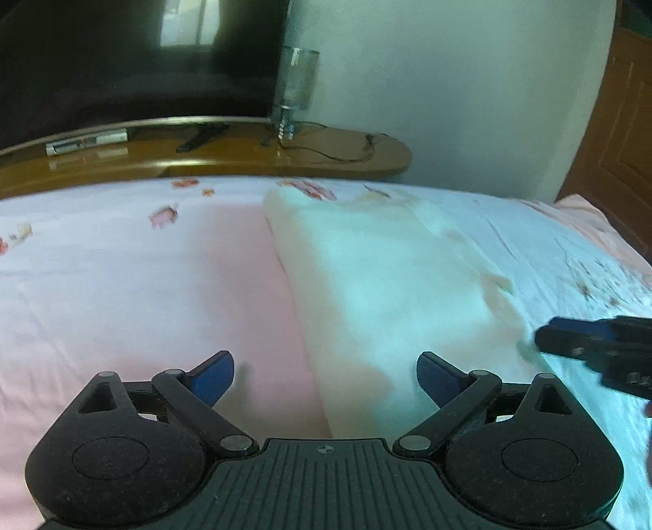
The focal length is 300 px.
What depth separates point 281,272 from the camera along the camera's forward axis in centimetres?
23.8

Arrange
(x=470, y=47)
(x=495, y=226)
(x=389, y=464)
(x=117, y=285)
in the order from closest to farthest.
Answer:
(x=389, y=464), (x=117, y=285), (x=495, y=226), (x=470, y=47)

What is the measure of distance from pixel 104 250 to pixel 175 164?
36.1 cm

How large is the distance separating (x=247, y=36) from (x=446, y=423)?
30.48 inches

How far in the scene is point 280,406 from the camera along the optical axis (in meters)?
0.16

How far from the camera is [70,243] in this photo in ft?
0.71

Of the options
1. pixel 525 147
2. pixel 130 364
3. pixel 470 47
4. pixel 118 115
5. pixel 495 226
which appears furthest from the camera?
pixel 525 147

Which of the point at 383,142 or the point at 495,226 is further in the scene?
the point at 383,142

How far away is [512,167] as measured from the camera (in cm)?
121.7

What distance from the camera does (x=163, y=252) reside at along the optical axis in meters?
0.23

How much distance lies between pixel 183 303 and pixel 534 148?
164.2 cm

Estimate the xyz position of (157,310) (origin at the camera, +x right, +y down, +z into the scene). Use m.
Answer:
(-0.123, 0.019, 0.191)

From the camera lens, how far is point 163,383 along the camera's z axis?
0.277 ft

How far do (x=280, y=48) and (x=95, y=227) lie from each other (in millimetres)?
597

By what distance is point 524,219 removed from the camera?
0.37 metres

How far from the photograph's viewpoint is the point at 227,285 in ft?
0.72

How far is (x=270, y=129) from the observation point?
0.71 meters

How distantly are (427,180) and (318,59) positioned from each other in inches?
26.34

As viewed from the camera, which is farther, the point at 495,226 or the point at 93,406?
the point at 495,226

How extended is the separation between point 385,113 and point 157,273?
101.5 centimetres

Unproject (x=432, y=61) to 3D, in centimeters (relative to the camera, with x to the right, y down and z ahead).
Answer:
(37.1, -80.5, 83.5)

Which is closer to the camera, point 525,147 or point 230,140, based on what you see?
point 230,140

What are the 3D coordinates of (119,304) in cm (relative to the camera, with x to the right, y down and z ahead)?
(-15.6, 1.5, 18.6)
